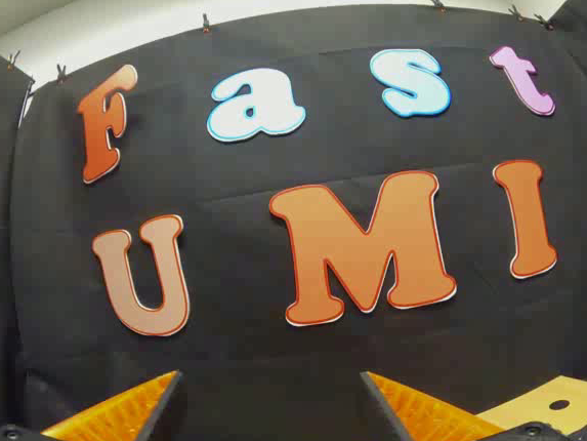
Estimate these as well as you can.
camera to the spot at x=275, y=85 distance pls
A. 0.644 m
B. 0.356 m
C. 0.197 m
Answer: A.
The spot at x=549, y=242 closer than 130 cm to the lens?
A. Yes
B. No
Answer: A.
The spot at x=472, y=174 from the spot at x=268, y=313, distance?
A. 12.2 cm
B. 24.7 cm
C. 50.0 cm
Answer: C.
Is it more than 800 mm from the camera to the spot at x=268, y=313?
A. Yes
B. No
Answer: B.
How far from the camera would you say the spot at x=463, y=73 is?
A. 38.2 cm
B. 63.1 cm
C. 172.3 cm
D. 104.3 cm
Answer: B.
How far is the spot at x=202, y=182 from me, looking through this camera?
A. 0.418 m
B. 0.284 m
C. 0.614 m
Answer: C.
